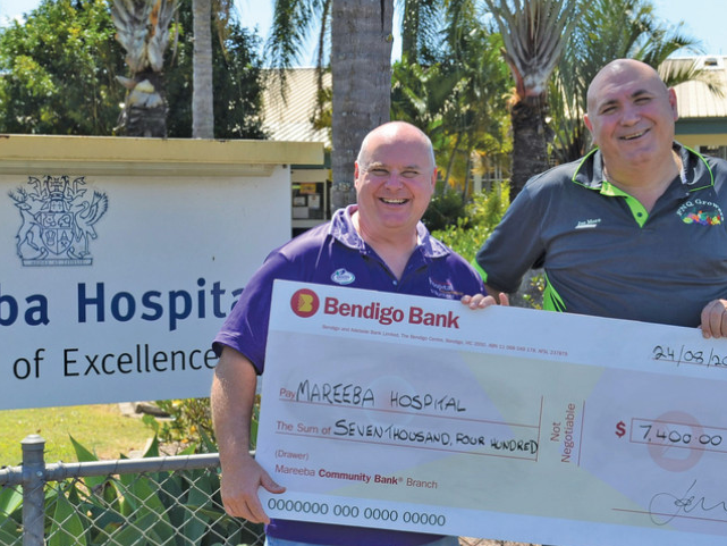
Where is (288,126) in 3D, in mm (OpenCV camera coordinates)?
(-2215, -4321, 26777)

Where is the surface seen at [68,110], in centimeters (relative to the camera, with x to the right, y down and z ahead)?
(-603, -331, 1827)

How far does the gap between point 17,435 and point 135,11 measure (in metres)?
6.51

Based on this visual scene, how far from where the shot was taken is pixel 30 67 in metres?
18.3

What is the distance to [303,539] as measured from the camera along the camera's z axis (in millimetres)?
2320

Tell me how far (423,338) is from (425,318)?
2.2 inches

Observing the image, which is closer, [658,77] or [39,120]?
[658,77]

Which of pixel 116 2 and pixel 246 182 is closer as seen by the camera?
pixel 246 182

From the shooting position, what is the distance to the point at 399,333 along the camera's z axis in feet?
7.95

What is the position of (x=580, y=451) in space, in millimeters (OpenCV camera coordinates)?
(589, 486, 2534)

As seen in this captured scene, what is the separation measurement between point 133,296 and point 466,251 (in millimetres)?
7100

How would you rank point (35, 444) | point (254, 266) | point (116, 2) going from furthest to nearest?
point (116, 2) → point (254, 266) → point (35, 444)

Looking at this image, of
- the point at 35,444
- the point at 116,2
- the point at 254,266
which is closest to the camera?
the point at 35,444

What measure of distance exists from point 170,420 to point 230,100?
1513cm

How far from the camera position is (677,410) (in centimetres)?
257

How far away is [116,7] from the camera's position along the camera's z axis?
11.9 m

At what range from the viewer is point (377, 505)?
2.38 meters

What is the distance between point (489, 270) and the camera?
2.82 metres

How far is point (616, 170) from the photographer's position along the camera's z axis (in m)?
2.63

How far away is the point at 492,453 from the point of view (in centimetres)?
250

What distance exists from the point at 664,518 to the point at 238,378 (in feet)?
4.03

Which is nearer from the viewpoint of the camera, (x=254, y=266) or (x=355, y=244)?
(x=355, y=244)

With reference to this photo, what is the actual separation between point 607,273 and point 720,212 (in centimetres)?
35
